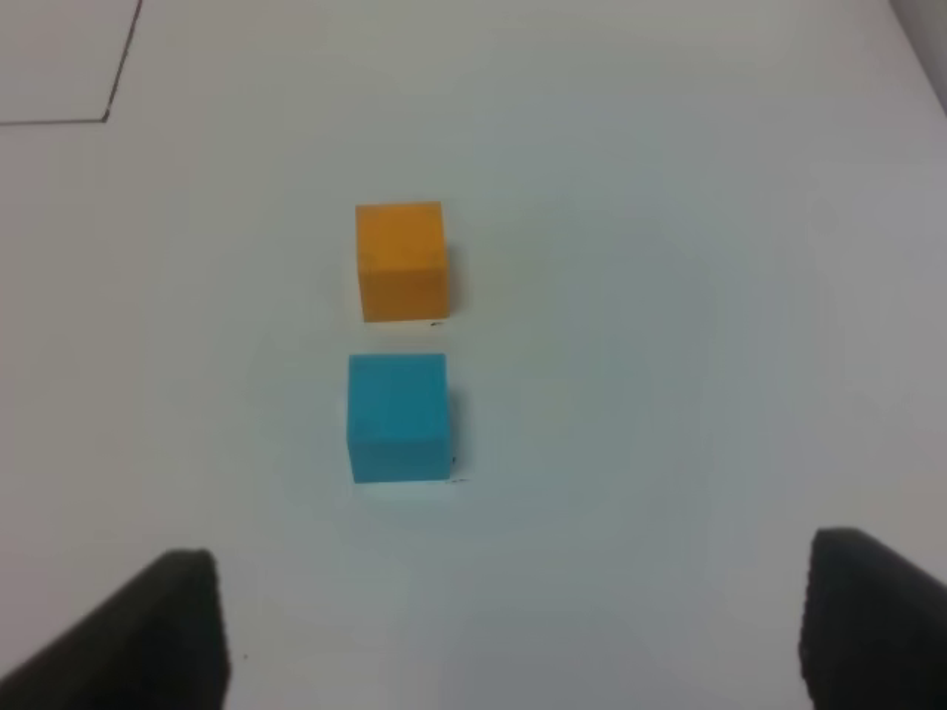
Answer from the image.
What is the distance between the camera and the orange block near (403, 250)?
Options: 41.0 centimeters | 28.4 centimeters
41.0 centimeters
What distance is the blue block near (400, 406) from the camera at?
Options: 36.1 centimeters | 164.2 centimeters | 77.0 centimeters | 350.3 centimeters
36.1 centimeters
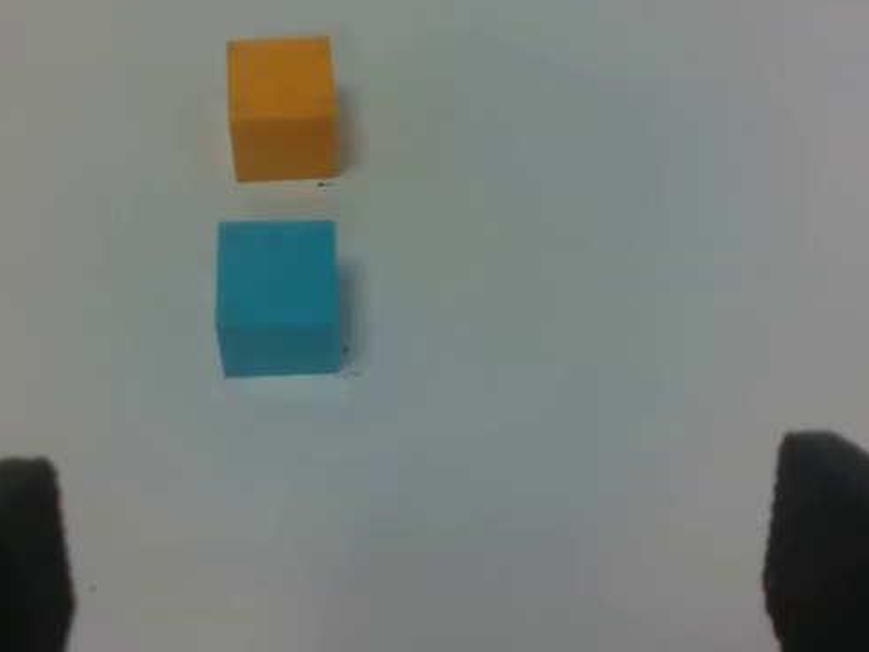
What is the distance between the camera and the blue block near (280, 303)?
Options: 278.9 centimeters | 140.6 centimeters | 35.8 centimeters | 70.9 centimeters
35.8 centimeters
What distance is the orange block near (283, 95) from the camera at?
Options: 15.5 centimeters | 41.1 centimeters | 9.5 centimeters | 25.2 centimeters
41.1 centimeters
